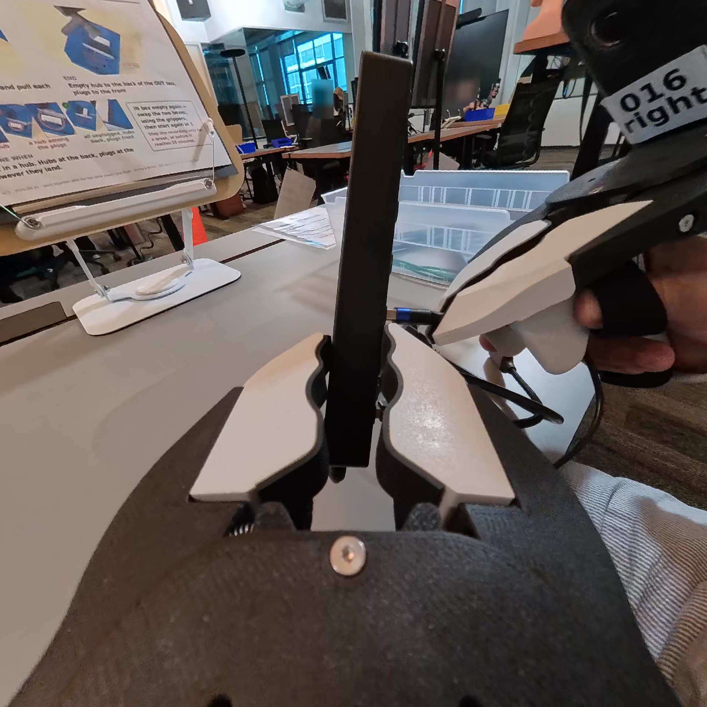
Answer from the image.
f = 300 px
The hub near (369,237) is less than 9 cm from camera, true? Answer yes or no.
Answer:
no
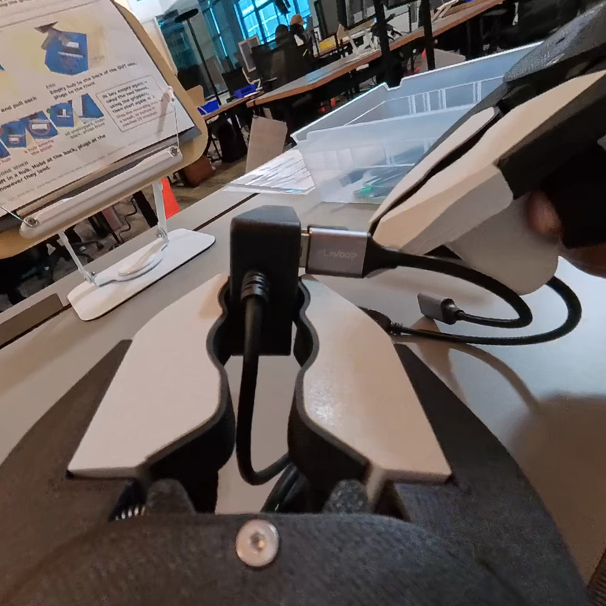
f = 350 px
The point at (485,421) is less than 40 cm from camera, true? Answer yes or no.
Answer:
yes
